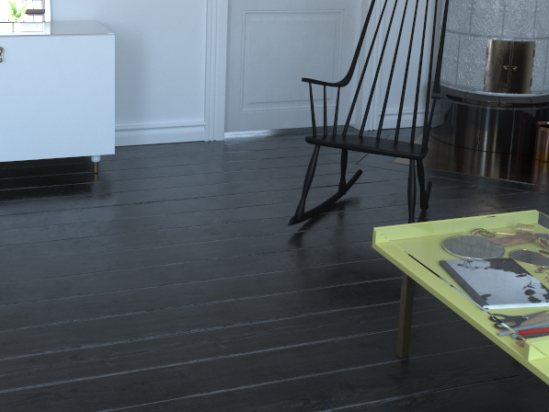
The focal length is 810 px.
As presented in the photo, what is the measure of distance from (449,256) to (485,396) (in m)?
8.44

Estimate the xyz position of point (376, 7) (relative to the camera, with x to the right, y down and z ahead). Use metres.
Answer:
(0.64, -1.23, 4.97)

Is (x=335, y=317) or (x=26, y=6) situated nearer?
(x=335, y=317)

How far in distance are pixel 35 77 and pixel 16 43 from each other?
19 centimetres

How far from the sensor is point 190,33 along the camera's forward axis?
4596 millimetres

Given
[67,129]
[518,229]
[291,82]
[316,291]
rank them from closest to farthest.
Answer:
[316,291] → [67,129] → [291,82] → [518,229]

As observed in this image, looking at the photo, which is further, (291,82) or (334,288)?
(291,82)

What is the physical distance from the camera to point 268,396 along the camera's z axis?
237cm

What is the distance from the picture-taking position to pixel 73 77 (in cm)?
387

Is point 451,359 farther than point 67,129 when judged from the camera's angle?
No

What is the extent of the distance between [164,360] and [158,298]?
404 mm

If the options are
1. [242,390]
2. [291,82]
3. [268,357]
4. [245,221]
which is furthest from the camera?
[291,82]

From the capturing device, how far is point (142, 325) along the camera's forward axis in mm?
2716

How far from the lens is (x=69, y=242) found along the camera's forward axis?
3317 millimetres

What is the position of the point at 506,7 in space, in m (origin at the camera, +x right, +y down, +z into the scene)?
(1.33, -1.13, 4.59)

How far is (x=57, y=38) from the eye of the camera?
3.78 metres

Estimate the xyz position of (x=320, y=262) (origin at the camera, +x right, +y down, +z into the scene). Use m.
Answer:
(0.18, 0.22, 3.26)

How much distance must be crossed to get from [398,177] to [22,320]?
227cm

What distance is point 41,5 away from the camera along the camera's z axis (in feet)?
13.7

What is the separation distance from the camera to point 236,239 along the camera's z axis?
3.43 meters

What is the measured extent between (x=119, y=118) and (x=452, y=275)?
6901mm

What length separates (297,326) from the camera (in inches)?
109

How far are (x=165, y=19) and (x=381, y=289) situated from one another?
7.29 ft
